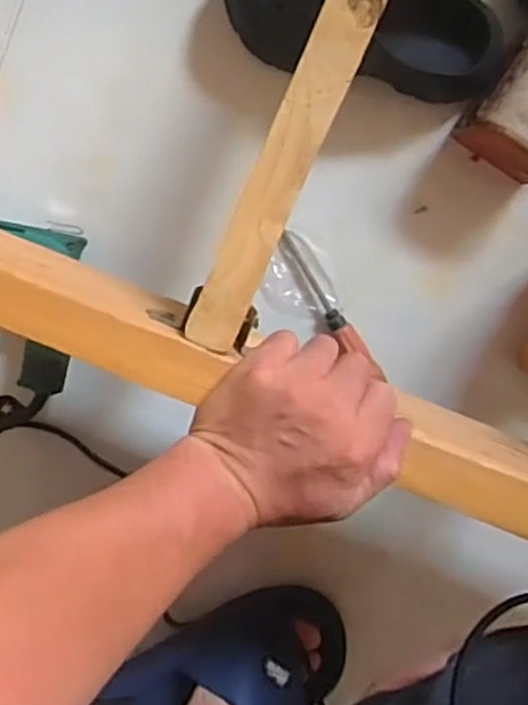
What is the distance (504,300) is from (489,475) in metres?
0.29

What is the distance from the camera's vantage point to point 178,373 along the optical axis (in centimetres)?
46.0

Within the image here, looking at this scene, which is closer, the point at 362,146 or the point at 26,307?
the point at 26,307

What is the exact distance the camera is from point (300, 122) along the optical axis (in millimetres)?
429

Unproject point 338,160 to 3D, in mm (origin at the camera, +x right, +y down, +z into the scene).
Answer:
(72, -193, 676)

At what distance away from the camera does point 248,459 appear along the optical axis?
1.433ft

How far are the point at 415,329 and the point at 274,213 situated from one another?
0.31 meters

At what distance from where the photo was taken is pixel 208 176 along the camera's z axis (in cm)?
69.5

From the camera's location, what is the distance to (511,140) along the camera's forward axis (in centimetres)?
59.5

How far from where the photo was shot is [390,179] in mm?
679

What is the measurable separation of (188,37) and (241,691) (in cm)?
63.4

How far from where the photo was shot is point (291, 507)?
44.3cm

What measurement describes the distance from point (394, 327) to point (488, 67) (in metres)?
0.26

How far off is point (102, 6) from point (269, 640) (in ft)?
2.11

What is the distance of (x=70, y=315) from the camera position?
0.45 metres

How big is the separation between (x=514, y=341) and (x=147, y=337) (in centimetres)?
43.1

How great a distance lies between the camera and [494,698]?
1.517 ft

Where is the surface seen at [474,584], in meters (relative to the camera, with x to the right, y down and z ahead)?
(0.217, 0.233, 0.800)

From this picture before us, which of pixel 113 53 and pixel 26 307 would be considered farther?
pixel 113 53

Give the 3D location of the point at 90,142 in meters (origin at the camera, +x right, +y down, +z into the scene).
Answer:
(-0.179, -0.220, 0.685)
